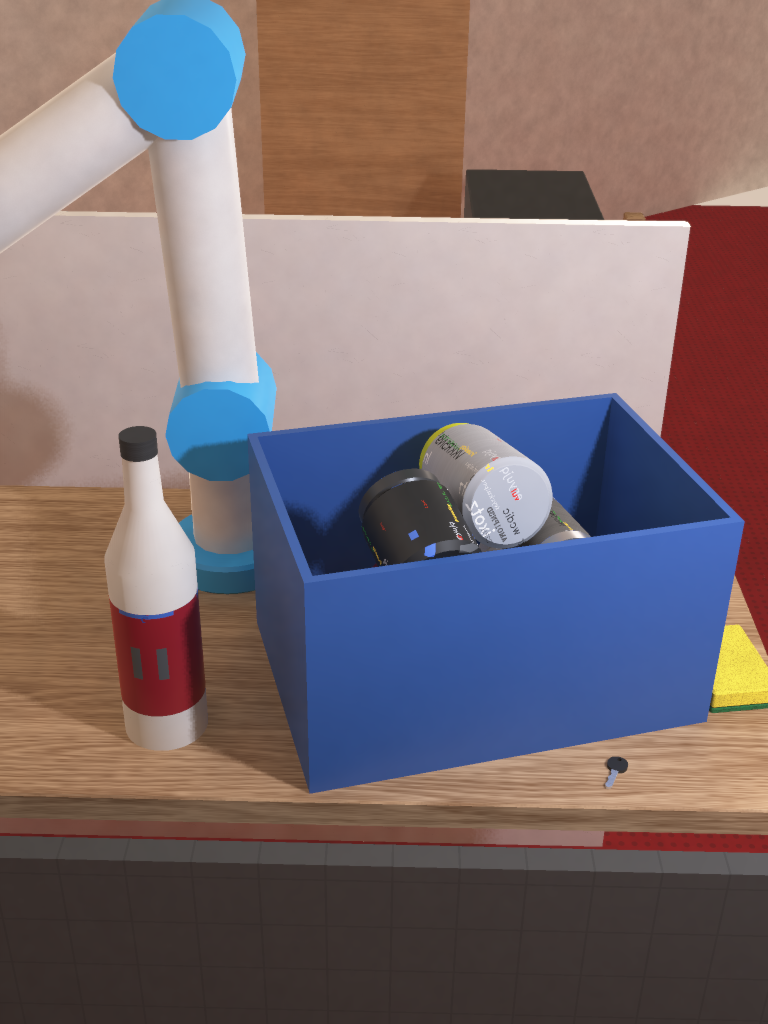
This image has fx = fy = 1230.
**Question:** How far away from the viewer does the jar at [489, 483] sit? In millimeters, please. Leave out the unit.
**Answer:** 1053

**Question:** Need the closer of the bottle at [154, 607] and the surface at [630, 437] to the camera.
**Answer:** bottle at [154, 607]

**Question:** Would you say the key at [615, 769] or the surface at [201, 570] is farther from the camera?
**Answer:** surface at [201, 570]

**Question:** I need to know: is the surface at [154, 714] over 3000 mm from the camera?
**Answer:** No.

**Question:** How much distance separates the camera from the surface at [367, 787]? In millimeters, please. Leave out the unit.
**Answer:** 1074

